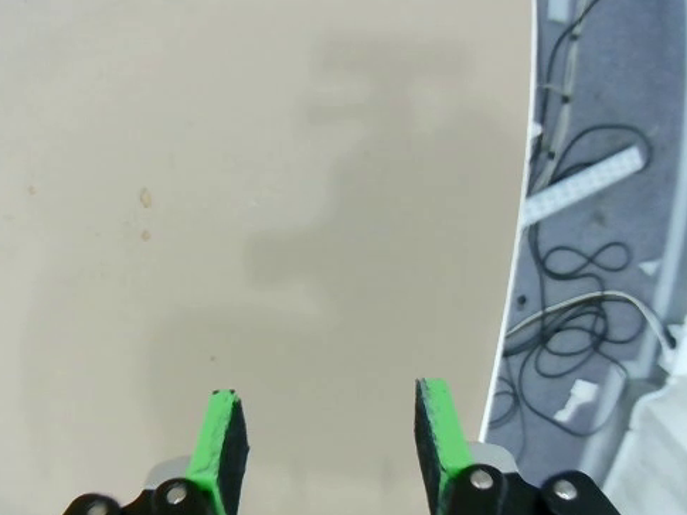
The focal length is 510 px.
Taking depth into account, pixel (595,33) and pixel (455,358) are 1.135 metres apart.
The distance between the lens and pixel (595,33) is 1.088 metres.
The depth of pixel (102,190) is 0.278 metres.
The distance from pixel (272,501) to pixel (102,190) is 0.251 metres.
